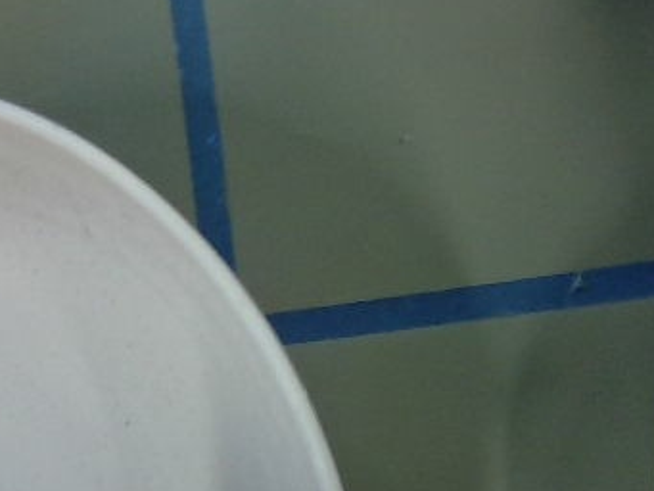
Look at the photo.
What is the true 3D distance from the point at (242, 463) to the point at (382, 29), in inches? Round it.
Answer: 6 inches
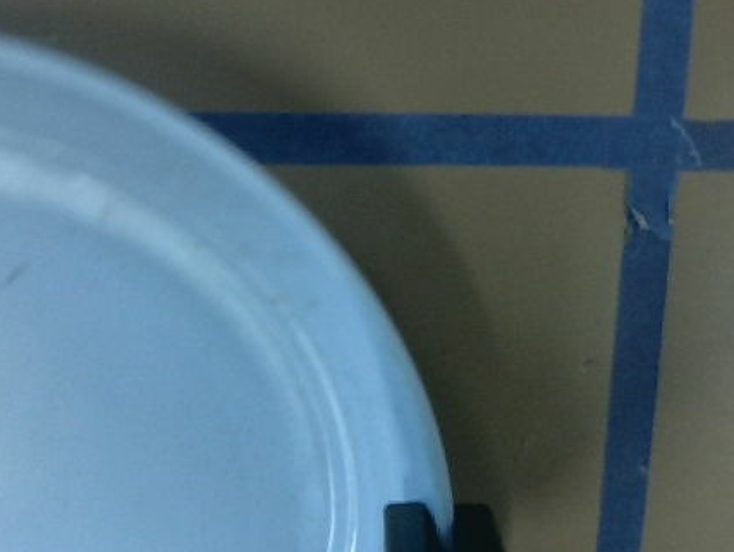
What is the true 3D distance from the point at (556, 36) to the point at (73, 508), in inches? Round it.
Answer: 5 inches
